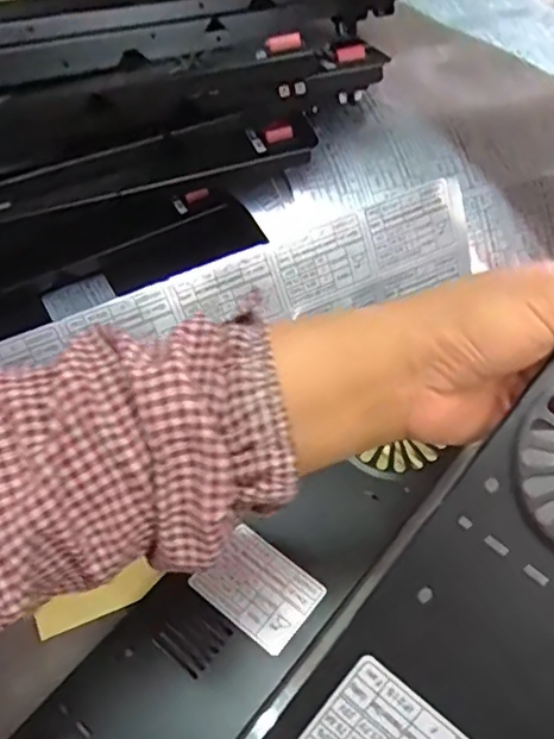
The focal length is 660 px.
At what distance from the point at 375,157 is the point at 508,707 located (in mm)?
412

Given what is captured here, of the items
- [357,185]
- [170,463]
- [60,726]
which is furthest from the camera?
[357,185]

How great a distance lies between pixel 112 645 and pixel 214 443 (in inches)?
7.80

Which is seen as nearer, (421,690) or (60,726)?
(421,690)

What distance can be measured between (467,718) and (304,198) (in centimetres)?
38.8

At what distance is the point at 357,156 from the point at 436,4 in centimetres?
23.0

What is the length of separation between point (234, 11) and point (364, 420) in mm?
376

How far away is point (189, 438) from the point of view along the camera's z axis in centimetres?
24.6

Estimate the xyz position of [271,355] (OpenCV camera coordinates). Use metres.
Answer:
(-0.001, -0.004, 0.257)

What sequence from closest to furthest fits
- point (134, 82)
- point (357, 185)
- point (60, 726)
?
point (60, 726)
point (134, 82)
point (357, 185)

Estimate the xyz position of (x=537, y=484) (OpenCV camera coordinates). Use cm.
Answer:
(10.7, 4.8, 25.9)

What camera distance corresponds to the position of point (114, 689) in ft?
1.18

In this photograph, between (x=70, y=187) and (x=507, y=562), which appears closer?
(x=507, y=562)

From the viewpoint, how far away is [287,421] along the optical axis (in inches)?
10.06

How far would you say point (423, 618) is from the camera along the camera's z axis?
0.26 metres

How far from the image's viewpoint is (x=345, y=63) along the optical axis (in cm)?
46.6

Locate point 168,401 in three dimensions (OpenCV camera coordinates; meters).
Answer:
(-0.039, 0.013, 0.243)

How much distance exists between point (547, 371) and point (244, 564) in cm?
22.1

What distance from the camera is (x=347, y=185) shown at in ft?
1.72

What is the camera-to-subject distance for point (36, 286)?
518mm

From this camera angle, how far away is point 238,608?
1.257ft

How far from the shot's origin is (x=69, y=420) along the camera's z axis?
0.837ft
